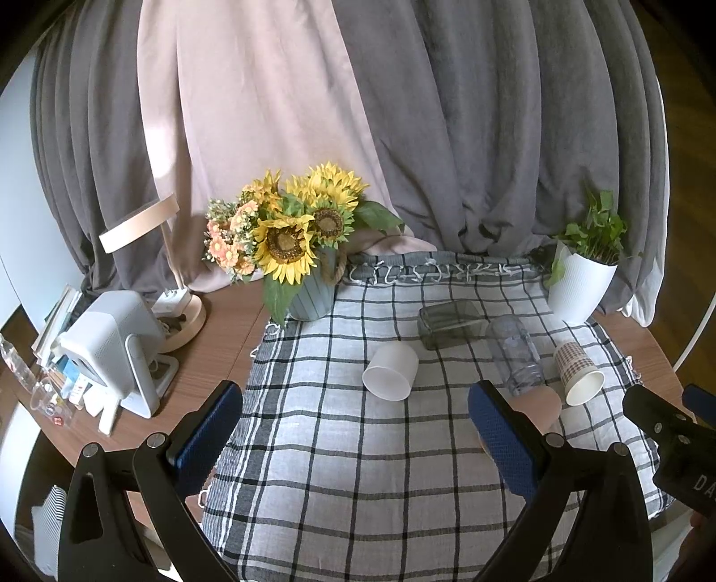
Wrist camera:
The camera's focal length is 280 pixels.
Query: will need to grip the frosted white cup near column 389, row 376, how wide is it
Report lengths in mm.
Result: 62 mm
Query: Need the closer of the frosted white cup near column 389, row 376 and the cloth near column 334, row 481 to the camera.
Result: The cloth
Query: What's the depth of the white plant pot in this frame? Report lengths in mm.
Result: 403 mm
